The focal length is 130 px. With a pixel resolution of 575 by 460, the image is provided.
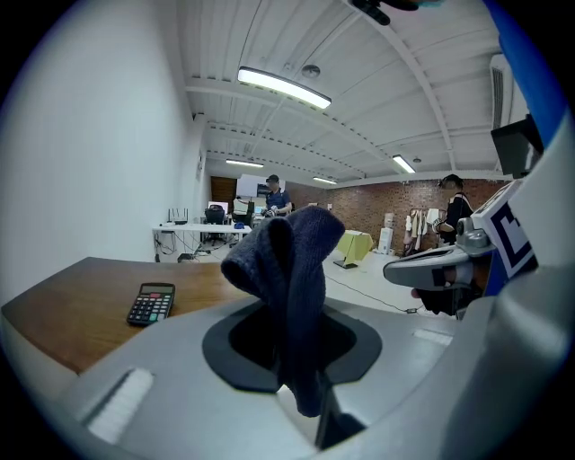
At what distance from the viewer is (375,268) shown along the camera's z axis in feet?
8.270

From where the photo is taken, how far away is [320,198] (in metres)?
5.541

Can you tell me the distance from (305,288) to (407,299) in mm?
2543

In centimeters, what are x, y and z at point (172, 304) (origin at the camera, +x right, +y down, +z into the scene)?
(-32.0, 20.9, 27.6)

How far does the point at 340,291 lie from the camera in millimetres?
1687

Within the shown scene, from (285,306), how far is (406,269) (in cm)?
16.4

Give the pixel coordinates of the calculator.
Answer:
[151, 305]

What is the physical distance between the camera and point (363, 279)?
6.653 ft

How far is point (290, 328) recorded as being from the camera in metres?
0.080

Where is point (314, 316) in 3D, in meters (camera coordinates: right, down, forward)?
(0.017, 0.058, 0.079)

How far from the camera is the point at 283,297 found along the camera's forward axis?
83 mm

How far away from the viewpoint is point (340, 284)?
6.112ft

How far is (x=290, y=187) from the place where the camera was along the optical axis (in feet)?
17.016

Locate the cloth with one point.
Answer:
(293, 269)
